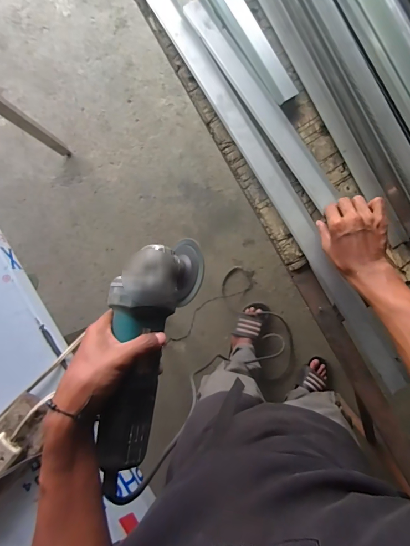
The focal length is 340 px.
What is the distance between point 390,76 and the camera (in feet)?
1.821

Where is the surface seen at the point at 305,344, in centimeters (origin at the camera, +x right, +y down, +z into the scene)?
(40.2, 28.5, 131.3)

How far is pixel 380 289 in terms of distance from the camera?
443mm

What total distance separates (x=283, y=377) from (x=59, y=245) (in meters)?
1.050

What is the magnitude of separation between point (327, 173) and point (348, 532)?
0.502 metres

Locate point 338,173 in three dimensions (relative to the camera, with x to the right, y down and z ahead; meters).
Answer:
(0.231, -0.170, 0.571)

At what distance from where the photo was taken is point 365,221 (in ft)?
1.564

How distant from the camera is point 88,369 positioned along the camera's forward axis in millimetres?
366

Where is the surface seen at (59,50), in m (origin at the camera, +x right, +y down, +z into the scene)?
(-0.574, -0.884, 1.399)

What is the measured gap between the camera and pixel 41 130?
1291 mm

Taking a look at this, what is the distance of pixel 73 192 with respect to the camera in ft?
4.655

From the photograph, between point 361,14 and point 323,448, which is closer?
point 323,448

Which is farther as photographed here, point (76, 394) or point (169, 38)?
point (169, 38)

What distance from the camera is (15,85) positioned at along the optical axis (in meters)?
1.404

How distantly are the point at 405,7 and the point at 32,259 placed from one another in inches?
56.47

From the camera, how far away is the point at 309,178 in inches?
22.24

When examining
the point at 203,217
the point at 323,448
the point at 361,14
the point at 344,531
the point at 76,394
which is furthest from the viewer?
the point at 203,217

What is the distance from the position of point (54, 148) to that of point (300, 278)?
1166 mm

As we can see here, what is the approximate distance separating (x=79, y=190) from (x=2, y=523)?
1.128 meters

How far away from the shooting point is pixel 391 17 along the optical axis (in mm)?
525

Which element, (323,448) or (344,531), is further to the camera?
(323,448)

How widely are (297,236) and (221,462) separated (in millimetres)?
363

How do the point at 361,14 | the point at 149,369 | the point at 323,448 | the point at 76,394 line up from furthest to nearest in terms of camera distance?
the point at 361,14
the point at 323,448
the point at 149,369
the point at 76,394
